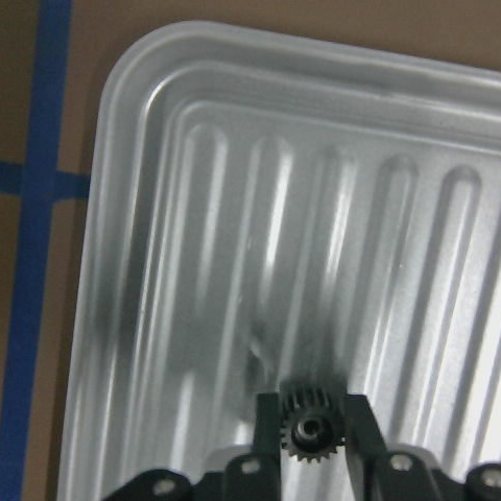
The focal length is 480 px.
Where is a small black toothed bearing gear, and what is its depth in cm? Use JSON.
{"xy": [311, 432], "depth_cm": 15.2}
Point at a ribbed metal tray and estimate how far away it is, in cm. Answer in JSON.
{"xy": [318, 211], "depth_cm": 15.2}
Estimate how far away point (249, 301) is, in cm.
15.6
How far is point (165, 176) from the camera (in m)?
0.149
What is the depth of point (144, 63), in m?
0.140
